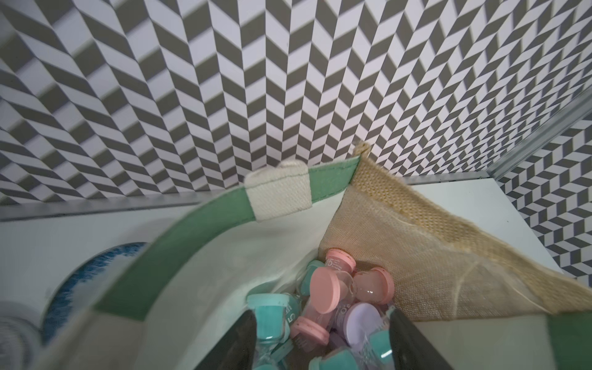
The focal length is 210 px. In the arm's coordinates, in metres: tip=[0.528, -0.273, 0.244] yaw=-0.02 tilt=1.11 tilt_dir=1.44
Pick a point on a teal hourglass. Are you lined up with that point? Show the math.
Teal hourglass: at (271, 317)
Where the gripper would land if it went straight down: (278, 333)
Offset right in the image ≈ -0.008 m
Offset up in the image ≈ 0.013 m
Image right, in the arm's axes = (cos(yaw), sin(yaw)) = (cos(-0.02), sin(-0.02)) = (1.000, -0.020)
Image up, in the arm's axes = (-sin(yaw), cos(yaw)) = (0.020, 1.000)
Move = offset right · image right + offset up · image up = -0.008 · (1.000, -0.020) + 0.013 · (0.020, 1.000) = (-0.008, 0.013) m
Target = tip + move = (0.528, -0.273) + (-0.008, 0.013) = (0.520, -0.260) m
Length of the move = √((-0.008)² + 0.013²) = 0.015 m
Lined up (within 0.02 m)? 0.015 < 0.02, so yes
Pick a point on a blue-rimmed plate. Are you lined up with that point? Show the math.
Blue-rimmed plate: at (80, 281)
Where the gripper would land if it went straight down: (278, 333)
Offset right in the image ≈ -0.227 m
Offset up in the image ≈ 0.048 m
Image right, in the arm's axes = (cos(yaw), sin(yaw)) = (cos(-0.02), sin(-0.02)) = (1.000, -0.020)
Image up, in the arm's axes = (-sin(yaw), cos(yaw)) = (0.020, 1.000)
Move = offset right · image right + offset up · image up = -0.227 · (1.000, -0.020) + 0.048 · (0.020, 1.000) = (-0.226, 0.053) m
Target = tip + move = (0.528, -0.273) + (-0.226, 0.053) = (0.302, -0.220) m
Length of the move = √((-0.226)² + 0.053²) = 0.232 m
Lined up (within 0.02 m)? 0.232 ≥ 0.02, so no
